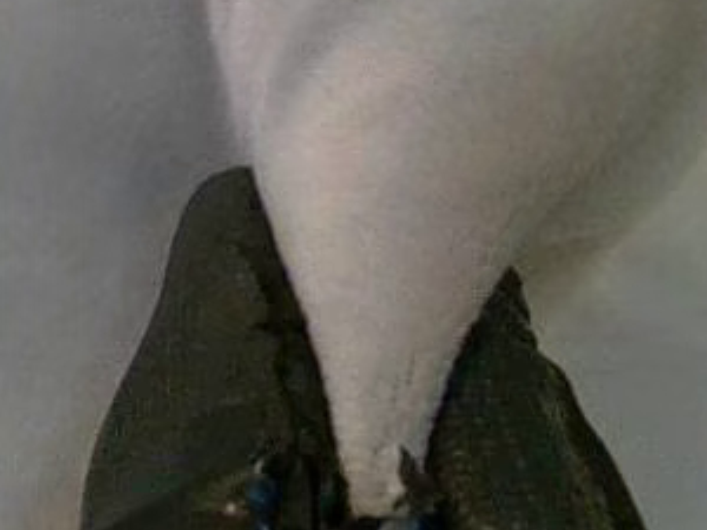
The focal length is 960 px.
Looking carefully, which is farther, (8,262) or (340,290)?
(8,262)

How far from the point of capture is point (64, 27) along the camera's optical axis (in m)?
0.096

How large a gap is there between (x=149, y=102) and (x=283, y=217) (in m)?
0.030

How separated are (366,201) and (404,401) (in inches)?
0.61

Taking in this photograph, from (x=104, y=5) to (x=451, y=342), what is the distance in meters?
0.052

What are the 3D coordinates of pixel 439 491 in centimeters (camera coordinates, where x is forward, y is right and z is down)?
(6.5, 0.5, 1.4)

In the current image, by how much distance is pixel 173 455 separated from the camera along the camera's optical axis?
2.44 inches

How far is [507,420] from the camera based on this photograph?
6.7 cm

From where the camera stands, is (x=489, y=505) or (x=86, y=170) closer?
(x=489, y=505)

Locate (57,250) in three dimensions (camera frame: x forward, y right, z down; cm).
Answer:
(9.6, -3.0, -0.1)

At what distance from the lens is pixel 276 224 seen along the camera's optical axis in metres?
0.074

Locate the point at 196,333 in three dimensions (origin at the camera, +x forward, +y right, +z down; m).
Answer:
(0.068, -0.011, 0.005)

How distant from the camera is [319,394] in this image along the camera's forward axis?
0.067m

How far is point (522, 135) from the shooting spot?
7.4cm

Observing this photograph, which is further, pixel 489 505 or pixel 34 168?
pixel 34 168

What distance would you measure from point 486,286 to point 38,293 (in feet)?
0.155

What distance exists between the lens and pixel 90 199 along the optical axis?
3.84 inches

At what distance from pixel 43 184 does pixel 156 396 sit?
1.60 inches

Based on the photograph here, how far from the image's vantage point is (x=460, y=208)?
7.2 cm

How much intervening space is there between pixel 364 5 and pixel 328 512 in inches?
1.79

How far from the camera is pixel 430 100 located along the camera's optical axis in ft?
0.258
